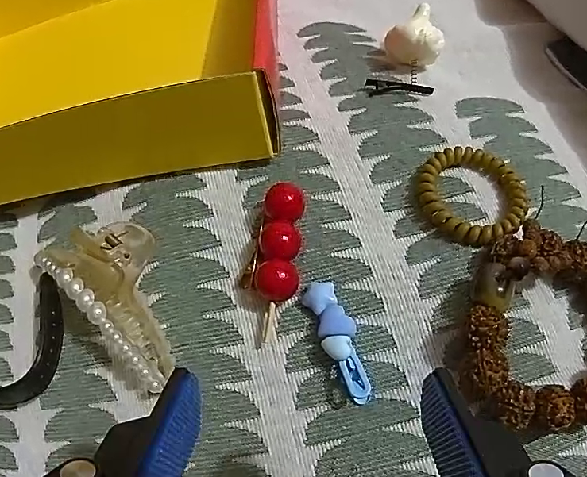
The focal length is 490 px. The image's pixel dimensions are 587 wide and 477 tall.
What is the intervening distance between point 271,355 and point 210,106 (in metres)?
0.116

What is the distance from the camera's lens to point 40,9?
40.3cm

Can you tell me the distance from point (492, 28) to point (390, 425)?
0.955ft

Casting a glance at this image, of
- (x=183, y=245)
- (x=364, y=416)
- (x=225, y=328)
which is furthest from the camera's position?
(x=183, y=245)

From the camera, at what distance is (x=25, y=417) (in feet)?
0.695

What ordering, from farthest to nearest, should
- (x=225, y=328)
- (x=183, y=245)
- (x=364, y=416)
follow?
(x=183, y=245) > (x=225, y=328) > (x=364, y=416)

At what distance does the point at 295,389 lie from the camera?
202 mm

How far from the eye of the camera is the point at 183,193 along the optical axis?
25.1 centimetres

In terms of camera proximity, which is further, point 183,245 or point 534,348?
point 183,245

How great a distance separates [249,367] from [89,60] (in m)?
0.272

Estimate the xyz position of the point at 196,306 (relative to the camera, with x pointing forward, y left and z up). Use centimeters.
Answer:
(22.6, 4.5, -3.2)

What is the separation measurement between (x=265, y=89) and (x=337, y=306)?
0.337 ft

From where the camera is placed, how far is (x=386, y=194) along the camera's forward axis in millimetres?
242

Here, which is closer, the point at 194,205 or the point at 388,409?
the point at 388,409

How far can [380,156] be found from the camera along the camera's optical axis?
0.253m

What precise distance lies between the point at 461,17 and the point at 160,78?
223 millimetres

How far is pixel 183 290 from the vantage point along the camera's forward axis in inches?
9.08

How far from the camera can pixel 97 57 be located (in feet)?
1.114

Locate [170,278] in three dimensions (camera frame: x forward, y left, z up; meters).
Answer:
(0.234, 0.060, -0.019)

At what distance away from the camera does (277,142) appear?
9.63 inches

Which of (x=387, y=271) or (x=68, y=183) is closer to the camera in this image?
(x=387, y=271)

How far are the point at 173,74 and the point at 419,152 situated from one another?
0.168 m

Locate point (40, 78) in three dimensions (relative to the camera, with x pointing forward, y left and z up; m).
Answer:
(0.341, 0.202, 0.129)
